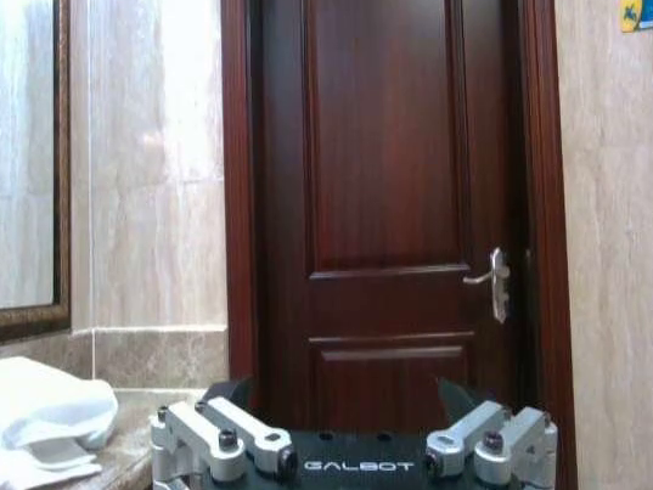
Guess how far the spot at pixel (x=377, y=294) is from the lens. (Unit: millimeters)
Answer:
Looking through the camera, the spot at pixel (x=377, y=294) is about 1062 millimeters away.
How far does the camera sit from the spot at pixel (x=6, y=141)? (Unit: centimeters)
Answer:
From the viewpoint of this photo, the spot at pixel (x=6, y=141) is 110.6 centimeters away.
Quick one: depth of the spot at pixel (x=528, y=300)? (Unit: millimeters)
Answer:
The camera sees the spot at pixel (x=528, y=300) at a depth of 970 millimeters.
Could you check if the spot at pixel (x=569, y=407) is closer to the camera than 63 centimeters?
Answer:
No.
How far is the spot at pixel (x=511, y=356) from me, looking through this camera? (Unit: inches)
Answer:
Along the camera's viewing axis, the spot at pixel (x=511, y=356) is 39.9 inches out.
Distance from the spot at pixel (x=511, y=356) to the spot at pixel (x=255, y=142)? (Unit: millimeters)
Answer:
The distance separating the spot at pixel (x=255, y=142) and the spot at pixel (x=511, y=356) is roughly 781 millimeters.
